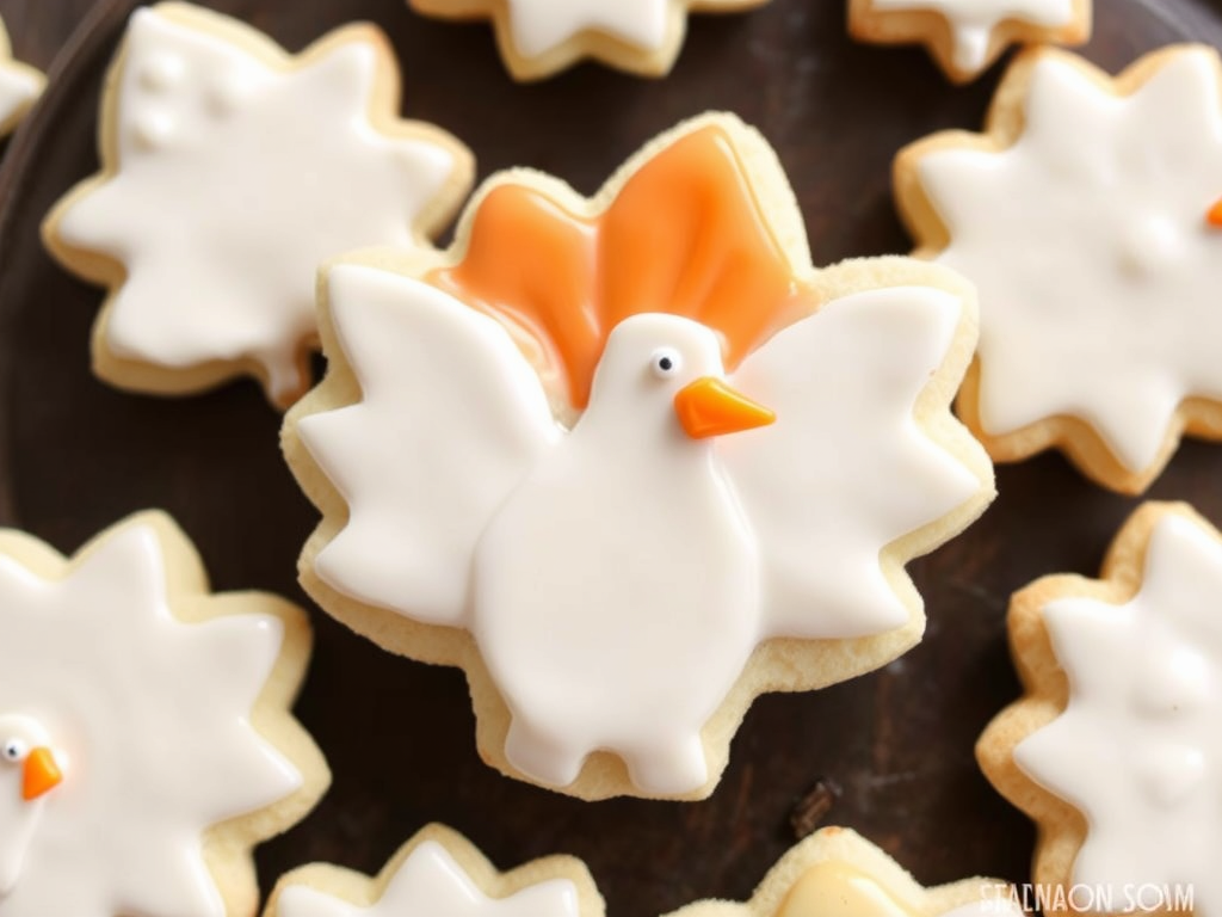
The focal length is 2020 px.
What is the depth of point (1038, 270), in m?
0.291
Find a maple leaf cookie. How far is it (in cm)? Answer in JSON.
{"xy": [637, 457], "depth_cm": 26.4}
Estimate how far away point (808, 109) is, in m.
0.308
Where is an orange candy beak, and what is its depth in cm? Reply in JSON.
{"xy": [717, 410], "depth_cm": 25.6}
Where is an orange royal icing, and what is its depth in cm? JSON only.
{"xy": [629, 258], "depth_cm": 27.0}
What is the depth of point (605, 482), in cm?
26.5
